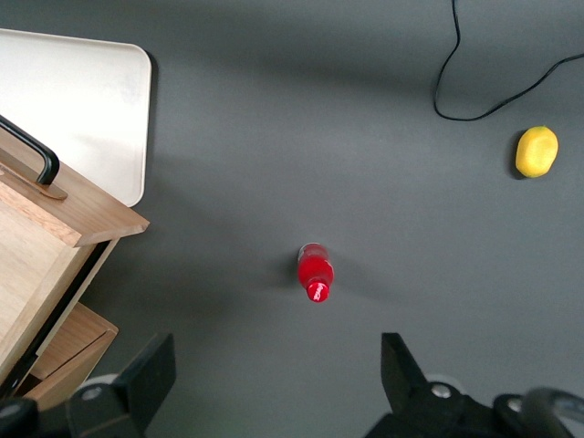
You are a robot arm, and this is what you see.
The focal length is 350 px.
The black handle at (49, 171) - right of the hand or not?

no

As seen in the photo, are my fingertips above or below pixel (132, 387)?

above

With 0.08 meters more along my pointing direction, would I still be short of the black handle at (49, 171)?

yes

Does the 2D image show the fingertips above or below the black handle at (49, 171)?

below

